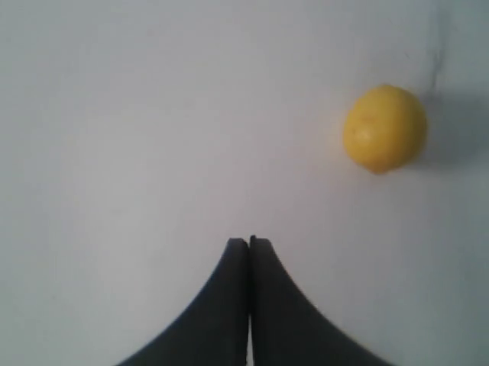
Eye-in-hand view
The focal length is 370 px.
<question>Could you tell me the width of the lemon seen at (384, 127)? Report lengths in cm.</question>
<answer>5.4 centimeters</answer>
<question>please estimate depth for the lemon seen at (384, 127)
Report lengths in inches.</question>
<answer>9.6 inches</answer>
